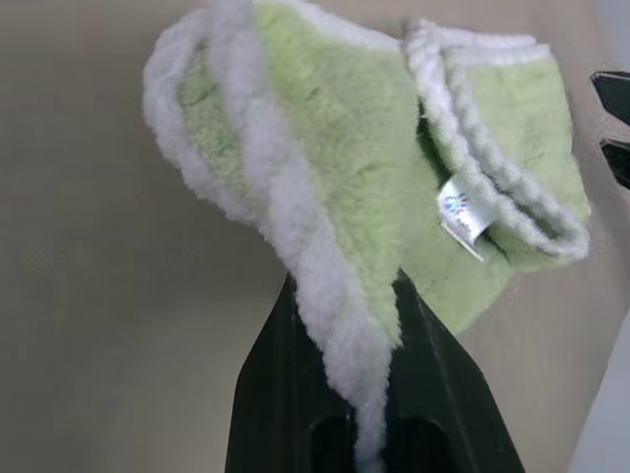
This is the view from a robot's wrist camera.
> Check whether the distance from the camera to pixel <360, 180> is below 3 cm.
no
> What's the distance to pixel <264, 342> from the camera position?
about 6.5 cm
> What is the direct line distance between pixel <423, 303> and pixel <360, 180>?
about 1.9 cm
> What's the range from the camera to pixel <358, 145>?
about 7.2 cm
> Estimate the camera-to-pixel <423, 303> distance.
about 6.9 cm
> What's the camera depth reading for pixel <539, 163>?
about 19.8 cm
